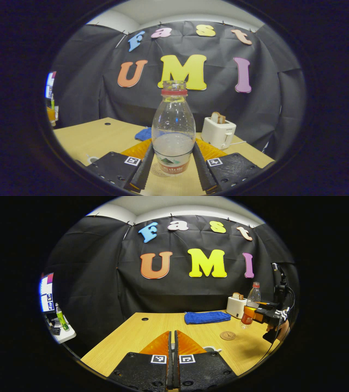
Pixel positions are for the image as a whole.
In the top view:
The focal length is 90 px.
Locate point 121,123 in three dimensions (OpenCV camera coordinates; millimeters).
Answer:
(-472, 233, 627)

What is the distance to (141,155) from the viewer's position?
0.253ft

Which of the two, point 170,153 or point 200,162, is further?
point 170,153

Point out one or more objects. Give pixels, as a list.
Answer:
- water bottle (173, 127)

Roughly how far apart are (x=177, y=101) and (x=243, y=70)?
632 millimetres

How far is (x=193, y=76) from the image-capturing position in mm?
574

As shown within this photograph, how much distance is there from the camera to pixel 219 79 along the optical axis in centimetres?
52.1

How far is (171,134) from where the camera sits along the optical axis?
3.56 inches

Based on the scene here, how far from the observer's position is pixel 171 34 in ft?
2.167

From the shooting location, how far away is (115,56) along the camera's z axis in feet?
2.600

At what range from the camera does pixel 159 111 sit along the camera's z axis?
0.102 metres

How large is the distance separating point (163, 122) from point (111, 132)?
0.565m

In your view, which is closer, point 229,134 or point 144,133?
point 229,134

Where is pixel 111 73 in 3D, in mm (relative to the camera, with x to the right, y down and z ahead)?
(-763, -365, 774)

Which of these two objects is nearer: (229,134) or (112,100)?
(229,134)

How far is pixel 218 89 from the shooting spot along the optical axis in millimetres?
524

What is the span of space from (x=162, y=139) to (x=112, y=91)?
94.1 cm
